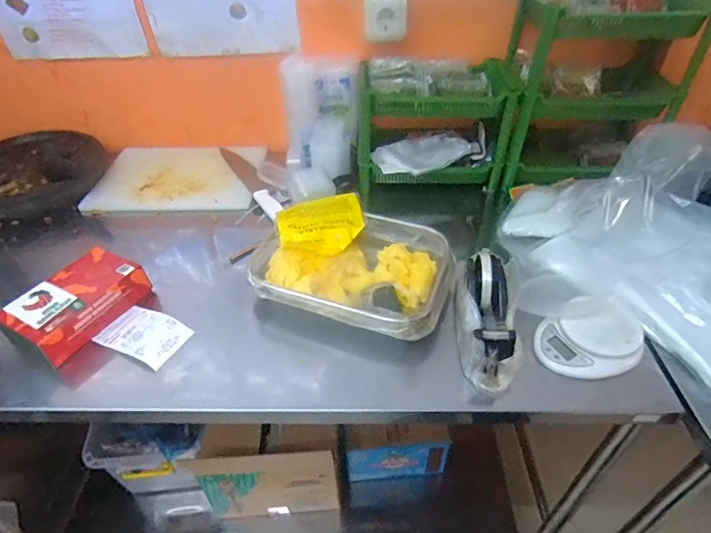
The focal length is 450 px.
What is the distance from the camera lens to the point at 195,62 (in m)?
0.964

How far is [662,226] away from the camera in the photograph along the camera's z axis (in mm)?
807

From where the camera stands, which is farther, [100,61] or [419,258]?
[100,61]

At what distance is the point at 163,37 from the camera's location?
3.021 feet

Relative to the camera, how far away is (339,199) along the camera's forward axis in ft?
2.583

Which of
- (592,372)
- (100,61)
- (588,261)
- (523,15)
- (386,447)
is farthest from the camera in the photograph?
(386,447)

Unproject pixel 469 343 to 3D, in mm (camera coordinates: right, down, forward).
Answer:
(149, 101, 594)

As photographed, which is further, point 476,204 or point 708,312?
point 476,204

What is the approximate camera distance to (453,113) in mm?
869

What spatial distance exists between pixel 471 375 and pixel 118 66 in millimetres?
940

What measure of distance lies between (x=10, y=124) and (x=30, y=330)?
673 millimetres

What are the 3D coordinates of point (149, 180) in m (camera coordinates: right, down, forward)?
(-0.443, -0.186, 0.975)

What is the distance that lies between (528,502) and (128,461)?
0.984 meters

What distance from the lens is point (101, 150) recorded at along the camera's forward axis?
1018 millimetres

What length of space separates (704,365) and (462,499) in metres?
0.781

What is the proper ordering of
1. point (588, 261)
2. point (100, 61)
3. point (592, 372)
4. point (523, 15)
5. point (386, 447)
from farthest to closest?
point (386, 447)
point (100, 61)
point (523, 15)
point (588, 261)
point (592, 372)

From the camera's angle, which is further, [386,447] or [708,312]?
[386,447]

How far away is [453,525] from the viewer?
117.3 cm

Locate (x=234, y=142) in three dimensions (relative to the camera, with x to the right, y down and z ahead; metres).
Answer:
(-0.285, -0.292, 1.069)

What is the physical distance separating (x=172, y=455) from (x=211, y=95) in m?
0.808

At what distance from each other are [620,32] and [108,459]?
135.2 cm

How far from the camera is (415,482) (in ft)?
3.881

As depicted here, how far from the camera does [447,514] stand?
3.865 ft
